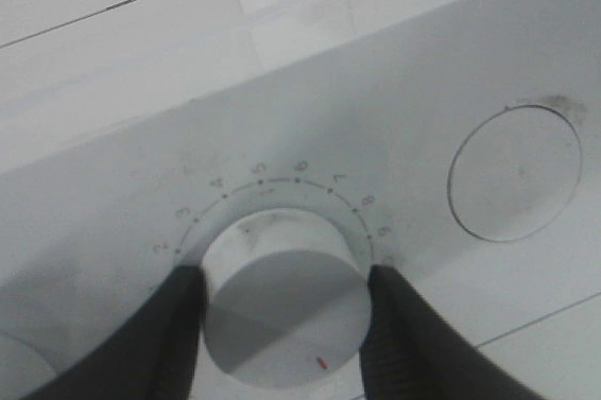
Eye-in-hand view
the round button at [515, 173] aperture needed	3.4cm
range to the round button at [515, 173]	12.5cm
